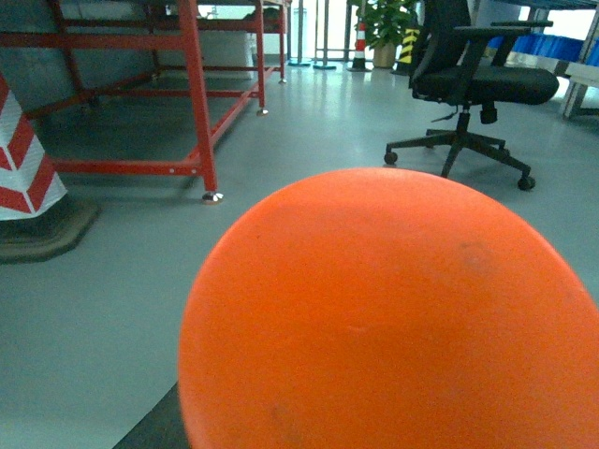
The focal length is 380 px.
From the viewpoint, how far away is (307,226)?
8.9 cm

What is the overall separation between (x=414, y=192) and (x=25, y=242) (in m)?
1.353

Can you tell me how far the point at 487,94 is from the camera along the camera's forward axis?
54.84 inches

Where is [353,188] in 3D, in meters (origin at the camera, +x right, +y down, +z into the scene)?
(0.012, -0.012, 0.099)

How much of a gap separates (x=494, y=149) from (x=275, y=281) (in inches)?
72.13

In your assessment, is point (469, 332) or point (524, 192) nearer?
point (469, 332)

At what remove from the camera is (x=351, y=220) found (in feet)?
0.292

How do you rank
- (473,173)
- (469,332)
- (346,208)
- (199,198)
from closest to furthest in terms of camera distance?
(469,332) → (346,208) → (199,198) → (473,173)

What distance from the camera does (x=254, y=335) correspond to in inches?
2.91

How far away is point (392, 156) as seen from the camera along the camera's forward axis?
182.8cm

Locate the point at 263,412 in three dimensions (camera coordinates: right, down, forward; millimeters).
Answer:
(-8, 32, 66)

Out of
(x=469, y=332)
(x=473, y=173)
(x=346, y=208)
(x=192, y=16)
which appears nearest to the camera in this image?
(x=469, y=332)

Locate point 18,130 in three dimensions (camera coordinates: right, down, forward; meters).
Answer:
(-0.837, -0.298, 1.088)

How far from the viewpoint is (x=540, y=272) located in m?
0.081

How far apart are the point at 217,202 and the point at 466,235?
1.418 m

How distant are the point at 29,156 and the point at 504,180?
1.824 metres

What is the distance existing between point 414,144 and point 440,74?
37.4 centimetres

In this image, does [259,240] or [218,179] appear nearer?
[259,240]

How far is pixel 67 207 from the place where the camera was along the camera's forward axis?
4.169ft

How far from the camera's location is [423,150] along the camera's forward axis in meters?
2.038

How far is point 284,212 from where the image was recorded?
9.3 cm

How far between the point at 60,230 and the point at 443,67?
5.228ft

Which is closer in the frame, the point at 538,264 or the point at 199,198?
the point at 538,264
